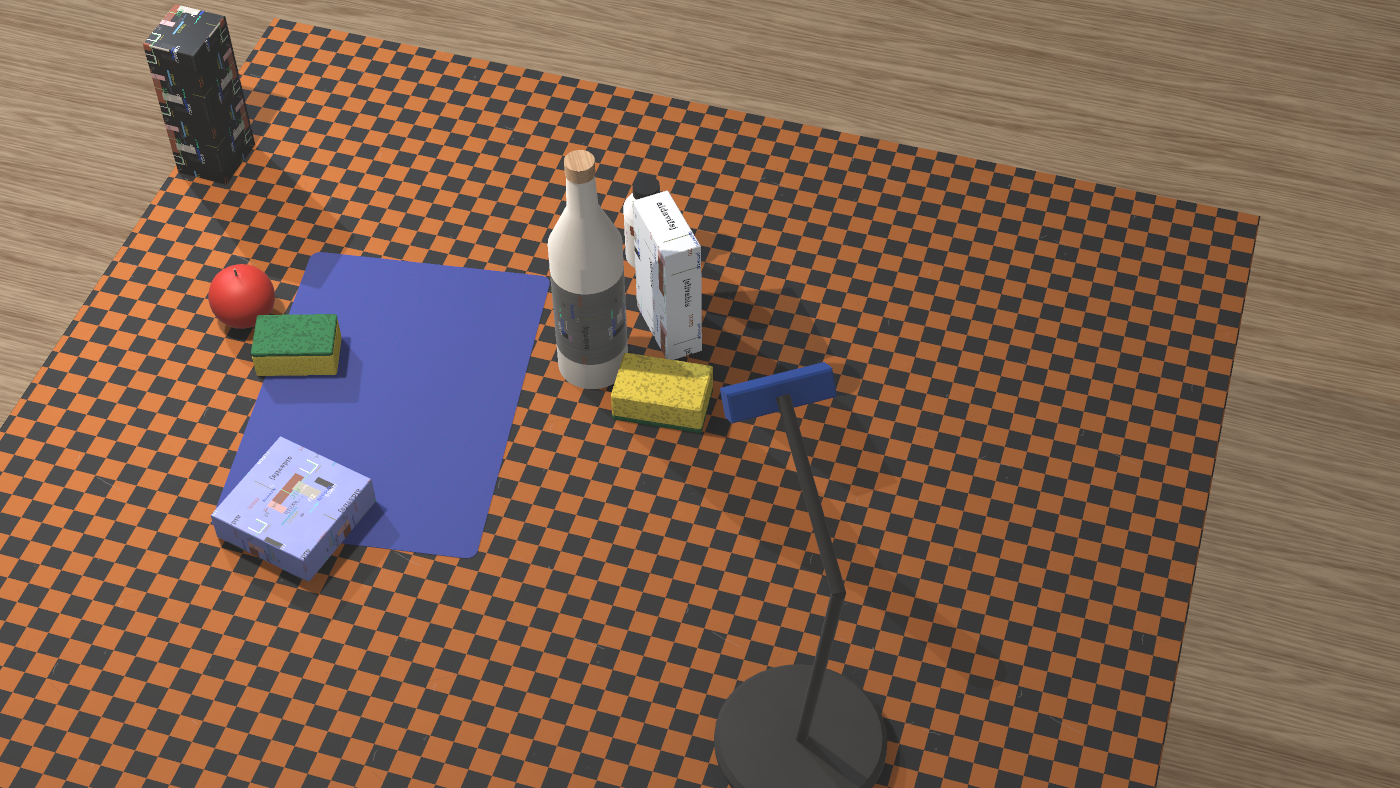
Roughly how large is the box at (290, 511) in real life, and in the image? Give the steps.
True size ≈ 12.3 cm
Opposite edges: (255, 554), (332, 461)
Size in the image = √((332 − 255)² + (554 − 461)²) = 121 px
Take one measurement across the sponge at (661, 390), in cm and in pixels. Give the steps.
True size ≈ 7.2 cm
Opposite edges: (656, 425), (667, 359)
Size in the image = √((667 − 656)² + (425 − 359)²) = 67 px
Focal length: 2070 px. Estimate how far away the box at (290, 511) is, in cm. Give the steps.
Depth = focal length × true size / size in the image = 2070 × 12.3 / 121 = 210.4 cm
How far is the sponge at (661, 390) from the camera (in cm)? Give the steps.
Depth = focal length × true size / size in the image = 2070 × 7.2 / 67 = 222.4 cm
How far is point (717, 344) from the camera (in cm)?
225.7
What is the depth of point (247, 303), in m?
2.231
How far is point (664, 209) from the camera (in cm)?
215.9
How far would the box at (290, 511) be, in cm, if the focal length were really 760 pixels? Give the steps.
Depth = focal length × true size / size in the image = 760 × 12.3 / 121 = 77.3 cm
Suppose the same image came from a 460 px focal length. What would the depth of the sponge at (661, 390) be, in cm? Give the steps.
Depth = focal length × true size / size in the image = 460 × 7.2 / 67 = 49.4 cm
